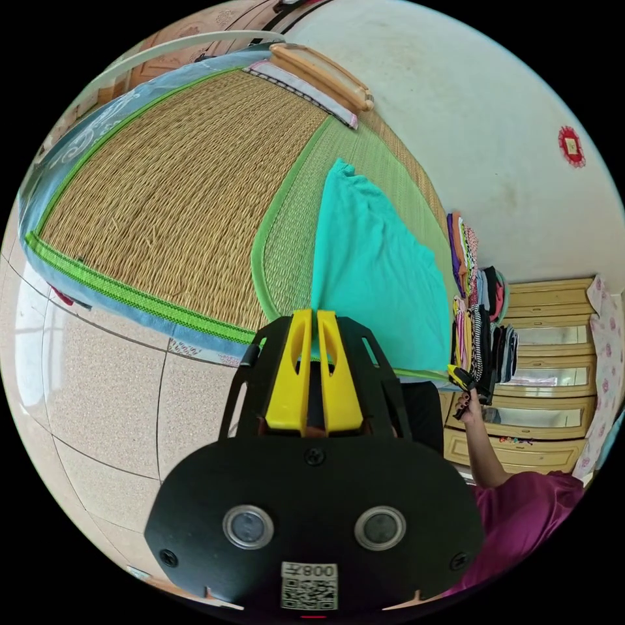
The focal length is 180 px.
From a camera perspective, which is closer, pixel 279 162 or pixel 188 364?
pixel 279 162

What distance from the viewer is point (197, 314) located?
10.40 inches

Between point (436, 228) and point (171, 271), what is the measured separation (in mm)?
1620

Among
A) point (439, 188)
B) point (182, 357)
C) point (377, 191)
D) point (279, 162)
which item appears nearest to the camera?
point (279, 162)

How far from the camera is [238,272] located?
0.314m

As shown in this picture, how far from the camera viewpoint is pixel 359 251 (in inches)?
18.45

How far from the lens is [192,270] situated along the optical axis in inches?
10.38

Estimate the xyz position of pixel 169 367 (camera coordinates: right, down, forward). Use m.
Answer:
(-0.900, 0.338, 0.915)

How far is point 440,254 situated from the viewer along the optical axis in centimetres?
115.2

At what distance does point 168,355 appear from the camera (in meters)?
0.919

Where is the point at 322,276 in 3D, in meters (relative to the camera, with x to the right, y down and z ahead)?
(0.022, -0.078, 0.389)

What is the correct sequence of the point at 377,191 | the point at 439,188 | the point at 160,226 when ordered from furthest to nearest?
the point at 439,188 > the point at 377,191 > the point at 160,226

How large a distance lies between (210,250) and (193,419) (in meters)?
1.242

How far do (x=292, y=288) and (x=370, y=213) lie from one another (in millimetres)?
380

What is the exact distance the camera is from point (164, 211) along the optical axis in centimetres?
22.7

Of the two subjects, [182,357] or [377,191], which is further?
[182,357]

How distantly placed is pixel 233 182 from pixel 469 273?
6.170 feet

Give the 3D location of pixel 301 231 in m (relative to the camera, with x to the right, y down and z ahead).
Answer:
(-0.025, -0.186, 0.400)

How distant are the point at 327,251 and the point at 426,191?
4.742 ft

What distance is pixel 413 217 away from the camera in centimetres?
86.4

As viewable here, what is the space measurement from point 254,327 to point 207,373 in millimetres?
1034

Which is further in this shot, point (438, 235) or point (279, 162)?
point (438, 235)

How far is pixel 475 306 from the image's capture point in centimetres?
109.7
